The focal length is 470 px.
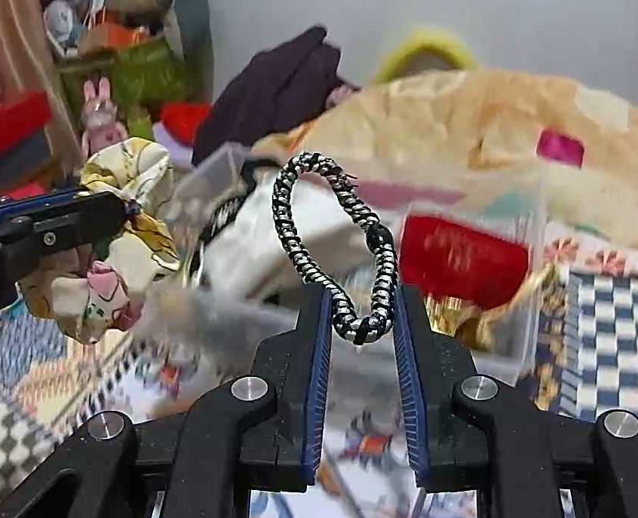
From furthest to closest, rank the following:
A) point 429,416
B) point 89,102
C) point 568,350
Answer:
1. point 89,102
2. point 568,350
3. point 429,416

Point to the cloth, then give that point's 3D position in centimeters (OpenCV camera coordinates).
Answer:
(121,246), at (-7.6, -0.3, 16.9)

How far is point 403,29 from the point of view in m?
1.458

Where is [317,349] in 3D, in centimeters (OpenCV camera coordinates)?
(0.0, 1.9, 9.7)

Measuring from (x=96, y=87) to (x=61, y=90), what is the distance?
0.726m

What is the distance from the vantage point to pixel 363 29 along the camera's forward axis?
1515 mm

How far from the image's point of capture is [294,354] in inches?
3.78

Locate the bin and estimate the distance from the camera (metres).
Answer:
[513, 336], 0.205 metres

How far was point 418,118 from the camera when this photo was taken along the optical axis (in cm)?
80.5

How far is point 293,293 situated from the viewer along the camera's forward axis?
27.8 cm

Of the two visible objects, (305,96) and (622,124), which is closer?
(622,124)

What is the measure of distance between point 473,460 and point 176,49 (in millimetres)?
1846

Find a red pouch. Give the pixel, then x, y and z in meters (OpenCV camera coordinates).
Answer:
(461,261), at (0.073, 0.002, 0.233)

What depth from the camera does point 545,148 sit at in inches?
27.04

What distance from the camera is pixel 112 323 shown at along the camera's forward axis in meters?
0.163

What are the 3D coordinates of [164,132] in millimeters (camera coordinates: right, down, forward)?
(-444, -345, 1237)

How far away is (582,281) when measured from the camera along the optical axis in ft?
1.004

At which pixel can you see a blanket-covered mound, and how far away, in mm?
(483, 133), 747 mm

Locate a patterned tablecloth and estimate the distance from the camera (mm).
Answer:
(634,344), 253 mm

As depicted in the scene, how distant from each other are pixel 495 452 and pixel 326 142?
788 mm

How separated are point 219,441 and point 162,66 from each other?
5.908 feet

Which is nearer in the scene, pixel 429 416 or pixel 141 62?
pixel 429 416
